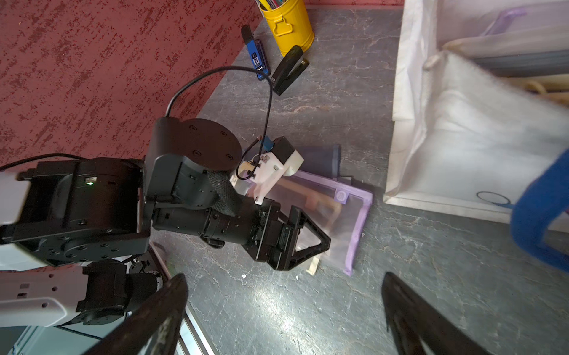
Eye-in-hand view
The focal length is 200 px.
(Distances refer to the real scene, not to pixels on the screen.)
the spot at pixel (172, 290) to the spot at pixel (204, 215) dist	0.13m
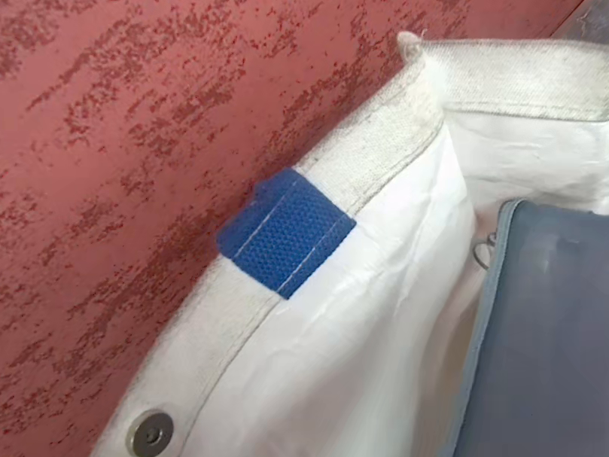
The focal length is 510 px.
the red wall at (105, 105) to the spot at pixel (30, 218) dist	0.07m
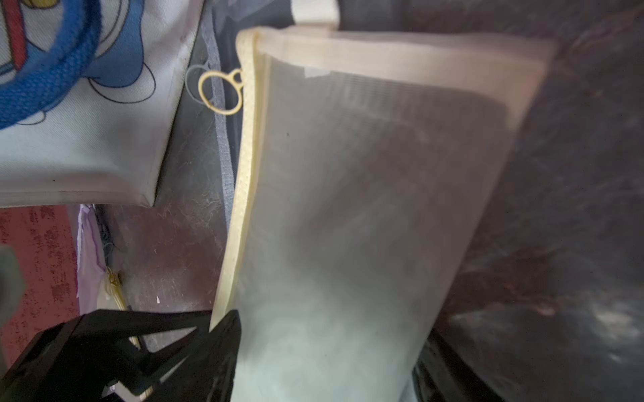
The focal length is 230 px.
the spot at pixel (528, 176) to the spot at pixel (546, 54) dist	0.03m
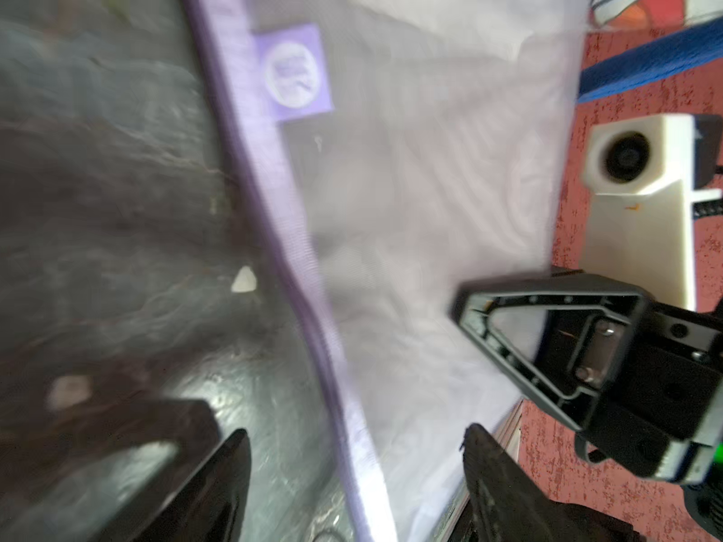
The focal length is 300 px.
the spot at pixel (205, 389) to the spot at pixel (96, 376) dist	0.03m
